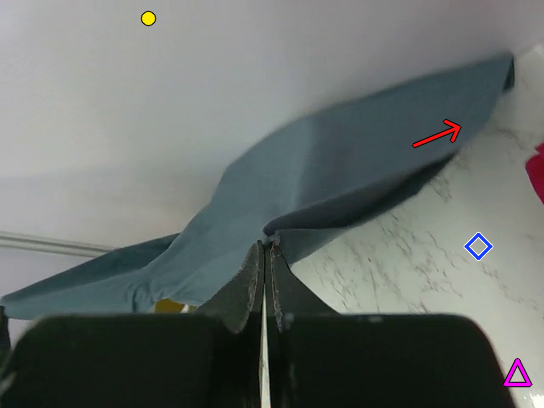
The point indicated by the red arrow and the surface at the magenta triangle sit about 11.0 inches from each other.
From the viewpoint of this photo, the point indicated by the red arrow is 16.1 inches away.
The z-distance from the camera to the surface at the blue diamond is 15.8 inches.
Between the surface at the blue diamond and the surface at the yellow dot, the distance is 18.0 inches.
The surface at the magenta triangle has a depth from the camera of 13.5 inches.
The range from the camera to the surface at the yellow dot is 13.5 inches.
